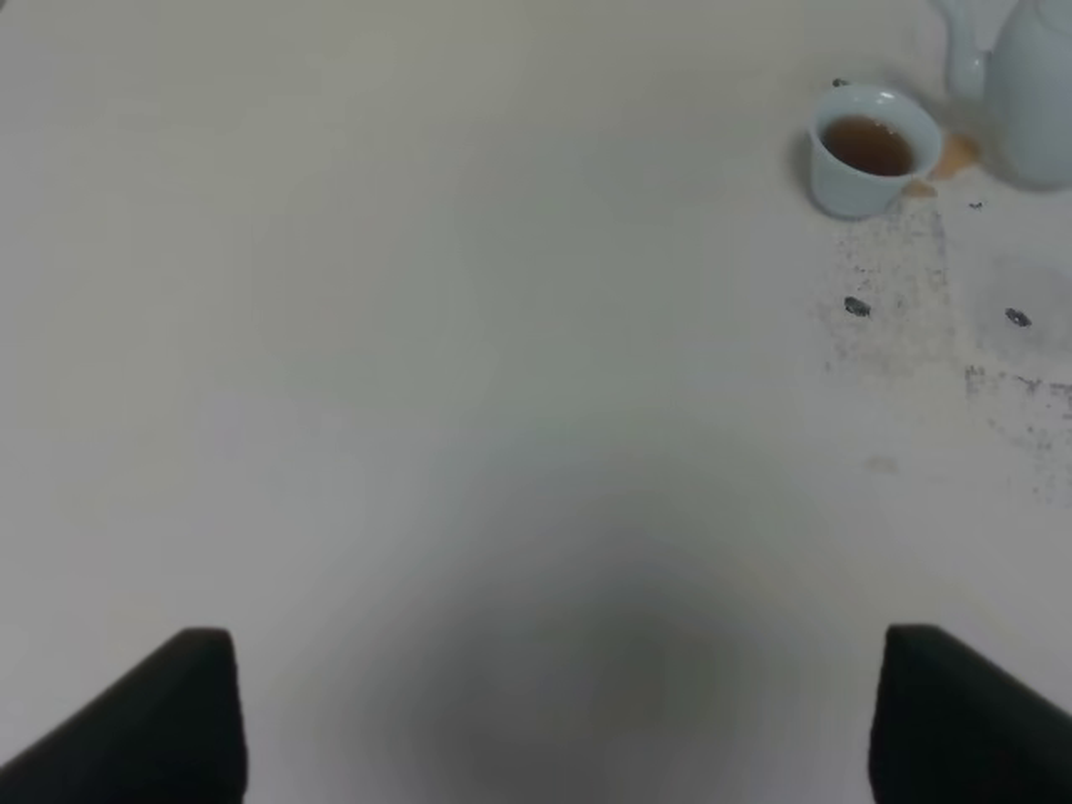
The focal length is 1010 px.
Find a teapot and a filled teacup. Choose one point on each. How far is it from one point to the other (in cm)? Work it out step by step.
Teapot: at (1025, 94), depth ≈ 46.4 cm
Filled teacup: at (871, 148), depth ≈ 47.1 cm
Offset across the image ≈ 7.1 cm
Depth offset = 47.1 - 46.4 = 0.7 cm
Straight-line distance = √(offset across the image² + depth offset²) = √(7.1² + 0.7²) = 7.1 cm
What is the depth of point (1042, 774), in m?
0.088
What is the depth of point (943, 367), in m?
0.440
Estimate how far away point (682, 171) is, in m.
0.490
